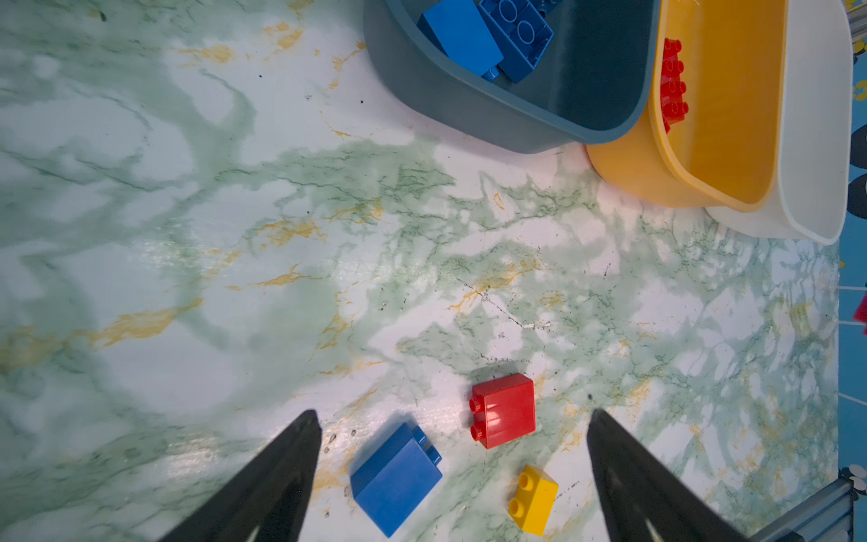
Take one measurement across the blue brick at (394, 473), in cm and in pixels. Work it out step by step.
Physical size: about 3.6 cm
Opposite edges: (374, 453), (421, 500)
Apparent size = sqrt((421 - 374)^2 + (500 - 453)^2) = 66 px
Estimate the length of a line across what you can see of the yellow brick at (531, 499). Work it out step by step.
Physical size: about 2.5 cm
Opposite edges: (515, 494), (551, 507)
Apparent size = sqrt((551 - 515)^2 + (507 - 494)^2) = 38 px
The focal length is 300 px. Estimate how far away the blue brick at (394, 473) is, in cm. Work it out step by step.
Depth = focal length * physical size / apparent size = 300 * 3.6 / 66 = 16.4 cm
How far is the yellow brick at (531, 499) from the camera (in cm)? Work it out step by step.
Depth = focal length * physical size / apparent size = 300 * 2.5 / 38 = 19.7 cm
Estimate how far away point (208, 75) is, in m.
0.140
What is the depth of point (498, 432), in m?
0.190
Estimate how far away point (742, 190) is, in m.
0.251
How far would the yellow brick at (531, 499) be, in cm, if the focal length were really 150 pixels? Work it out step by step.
Depth = focal length * physical size / apparent size = 150 * 2.5 / 38 = 9.9 cm
